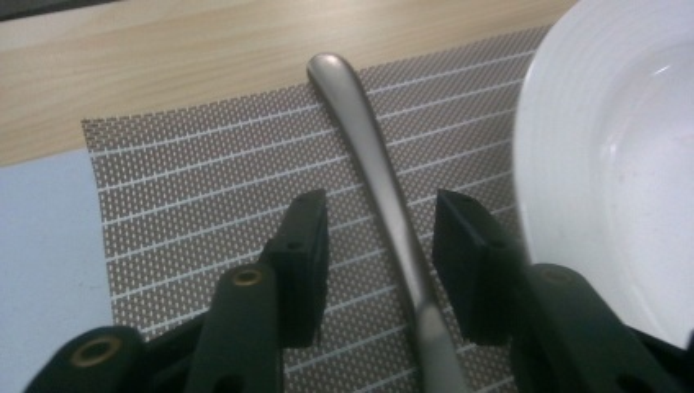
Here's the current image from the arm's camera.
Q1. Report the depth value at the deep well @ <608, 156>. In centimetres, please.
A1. approximately 12 centimetres

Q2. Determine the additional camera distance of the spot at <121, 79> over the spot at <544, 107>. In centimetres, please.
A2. approximately 6 centimetres

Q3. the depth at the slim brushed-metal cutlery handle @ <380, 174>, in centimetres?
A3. approximately 13 centimetres

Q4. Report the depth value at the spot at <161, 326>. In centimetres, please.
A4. approximately 11 centimetres

